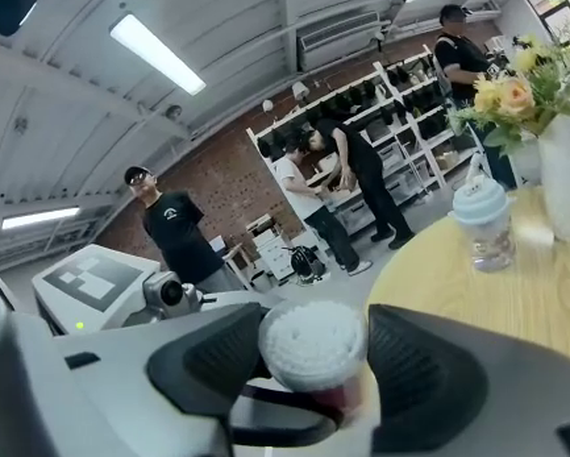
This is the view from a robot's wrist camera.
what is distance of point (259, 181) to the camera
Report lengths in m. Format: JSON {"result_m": 3.152}
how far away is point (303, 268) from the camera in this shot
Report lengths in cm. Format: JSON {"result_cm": 232.1}
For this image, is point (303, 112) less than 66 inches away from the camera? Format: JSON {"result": false}
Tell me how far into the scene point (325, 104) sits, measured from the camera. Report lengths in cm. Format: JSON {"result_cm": 220.2}
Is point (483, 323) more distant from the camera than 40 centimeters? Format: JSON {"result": false}
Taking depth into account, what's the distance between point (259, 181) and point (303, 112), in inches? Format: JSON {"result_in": 50.8}
